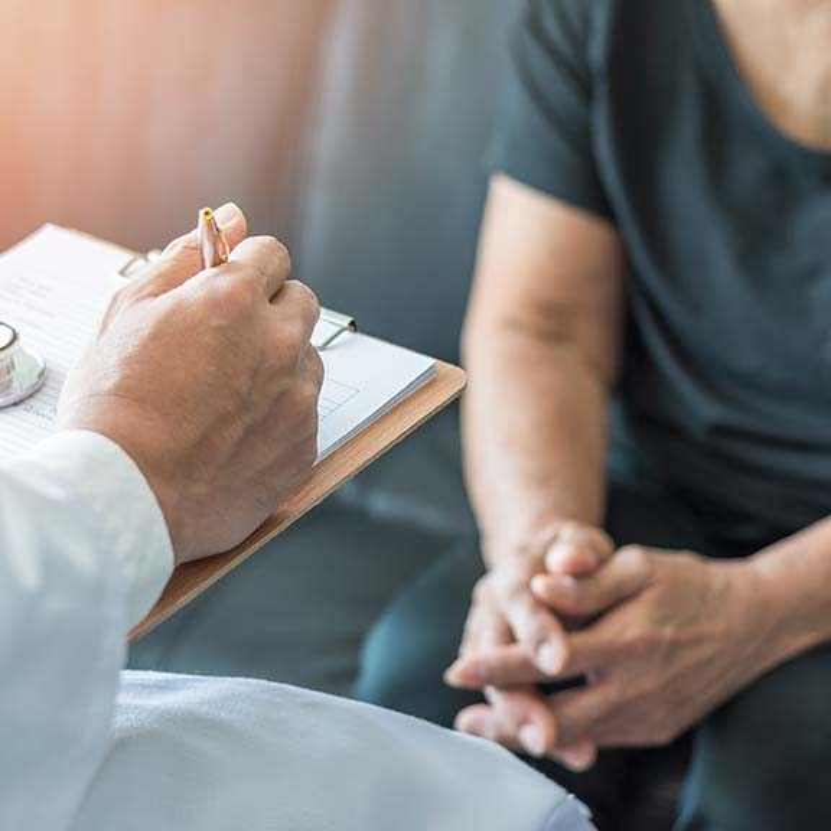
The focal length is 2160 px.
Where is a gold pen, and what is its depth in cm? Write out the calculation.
Pixel: (211, 240)
Edges: (205, 208), (215, 266)
Size in the image = √((215 - 205)² + (266 - 208)²) = 59 px
Real size ≈ 1.9 cm
Depth = focal length · real size / size in the image = 2160 · 1.9 / 59 = 69.6 cm
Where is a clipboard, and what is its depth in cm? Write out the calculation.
Pixel: (321, 472)
Edges: (130, 634), (442, 362)
Size in the image = √((442 - 130)² + (634 - 362)²) = 414 px
Real size ≈ 14.0 cm
Depth = focal length · real size / size in the image = 2160 · 14.0 / 414 = 73.0 cm
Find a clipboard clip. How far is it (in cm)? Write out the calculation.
Pixel: (326, 316)
Edges: (127, 261), (355, 331)
Size in the image = √((355 - 127)² + (331 - 261)²) = 239 px
Real size ≈ 8.8 cm
Depth = focal length · real size / size in the image = 2160 · 8.8 / 239 = 79.5 cm
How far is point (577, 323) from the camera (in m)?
1.087
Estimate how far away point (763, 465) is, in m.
1.054
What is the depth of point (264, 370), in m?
0.695
